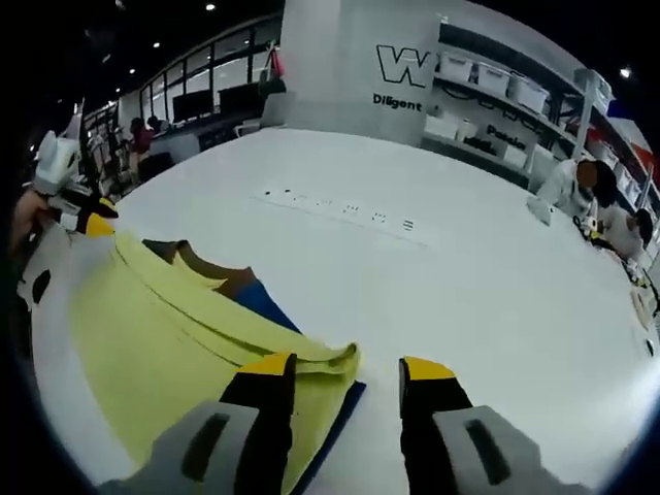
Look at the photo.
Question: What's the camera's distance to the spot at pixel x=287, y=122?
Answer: 66.2 in

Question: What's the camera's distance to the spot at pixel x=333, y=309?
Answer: 7.3 in

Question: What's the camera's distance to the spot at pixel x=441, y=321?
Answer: 7.1 in

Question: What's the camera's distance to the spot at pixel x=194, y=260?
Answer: 8.2 in

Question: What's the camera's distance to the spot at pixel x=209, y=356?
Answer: 5.3 in

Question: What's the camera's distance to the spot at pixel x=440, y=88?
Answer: 60.6 in

